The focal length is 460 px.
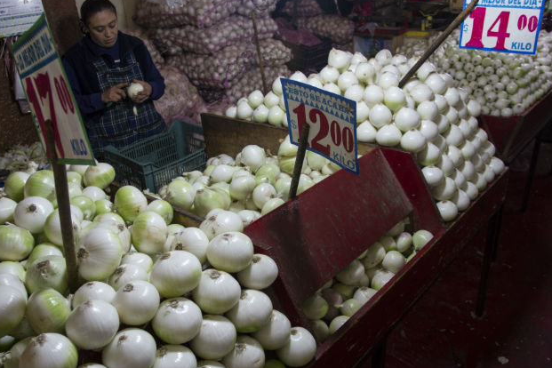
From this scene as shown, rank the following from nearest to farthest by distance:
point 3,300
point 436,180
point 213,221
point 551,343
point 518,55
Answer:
point 3,300 < point 213,221 < point 436,180 < point 551,343 < point 518,55

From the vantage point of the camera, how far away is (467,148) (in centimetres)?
256

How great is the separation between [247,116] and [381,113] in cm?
87

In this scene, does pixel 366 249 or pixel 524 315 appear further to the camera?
pixel 524 315

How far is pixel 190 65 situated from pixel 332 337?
3.92m

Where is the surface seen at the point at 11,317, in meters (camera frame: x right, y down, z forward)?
(-0.61, 0.31, 1.04)

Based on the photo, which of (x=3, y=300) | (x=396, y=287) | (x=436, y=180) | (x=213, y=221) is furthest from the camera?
(x=436, y=180)

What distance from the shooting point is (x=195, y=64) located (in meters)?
4.76

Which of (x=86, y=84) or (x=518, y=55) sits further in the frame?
(x=518, y=55)

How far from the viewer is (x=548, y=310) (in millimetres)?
3232

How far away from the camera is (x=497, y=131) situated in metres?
3.59

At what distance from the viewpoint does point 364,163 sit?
2039mm

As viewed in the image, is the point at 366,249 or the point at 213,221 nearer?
the point at 213,221

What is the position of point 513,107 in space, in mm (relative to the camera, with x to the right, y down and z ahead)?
(1953, -633, 3755)

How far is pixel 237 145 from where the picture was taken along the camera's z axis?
2763 millimetres

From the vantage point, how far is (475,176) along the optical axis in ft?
8.47

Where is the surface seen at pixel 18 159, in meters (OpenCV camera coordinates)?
(-1.78, -0.17, 3.12)

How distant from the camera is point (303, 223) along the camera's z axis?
65.0 inches

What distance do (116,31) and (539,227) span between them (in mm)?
4049

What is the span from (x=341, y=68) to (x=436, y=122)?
656 mm

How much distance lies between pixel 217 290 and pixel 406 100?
5.18 ft

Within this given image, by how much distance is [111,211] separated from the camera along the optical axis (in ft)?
5.54

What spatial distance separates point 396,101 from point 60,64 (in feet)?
5.63
